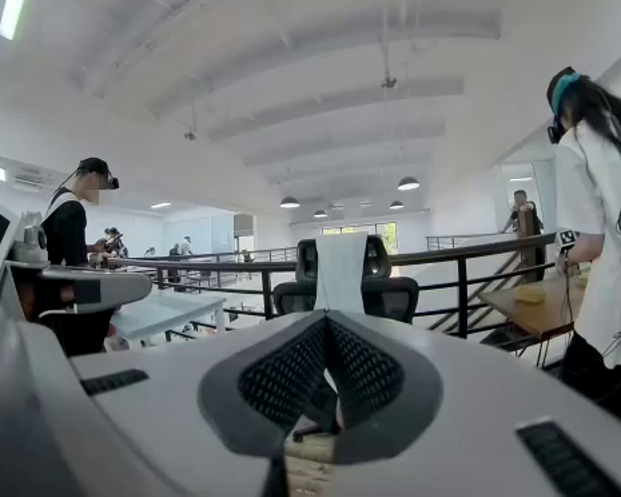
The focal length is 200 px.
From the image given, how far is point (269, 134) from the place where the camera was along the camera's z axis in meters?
4.23

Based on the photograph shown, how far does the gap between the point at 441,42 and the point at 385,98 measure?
1.41m

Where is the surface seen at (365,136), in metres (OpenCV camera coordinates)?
(1.357, -2.767, 4.416)

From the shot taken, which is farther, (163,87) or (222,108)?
(222,108)

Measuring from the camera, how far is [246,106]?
321.9cm

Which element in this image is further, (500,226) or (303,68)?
(500,226)

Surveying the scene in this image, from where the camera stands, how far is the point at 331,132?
4.29 meters

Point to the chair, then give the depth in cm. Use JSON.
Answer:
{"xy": [393, 293], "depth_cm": 65.0}

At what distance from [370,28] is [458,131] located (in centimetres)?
297.7

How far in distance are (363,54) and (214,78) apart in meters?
2.35

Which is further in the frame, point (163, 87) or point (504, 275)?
point (163, 87)

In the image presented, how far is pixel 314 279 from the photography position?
2.317 feet

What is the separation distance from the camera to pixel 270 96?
3.03 metres

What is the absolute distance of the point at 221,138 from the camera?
4.06 meters

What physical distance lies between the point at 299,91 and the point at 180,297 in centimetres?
360.1

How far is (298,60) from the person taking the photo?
2.03m

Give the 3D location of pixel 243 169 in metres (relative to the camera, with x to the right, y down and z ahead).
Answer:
(-2.039, -2.323, 5.603)

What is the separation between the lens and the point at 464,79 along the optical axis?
2.24 m
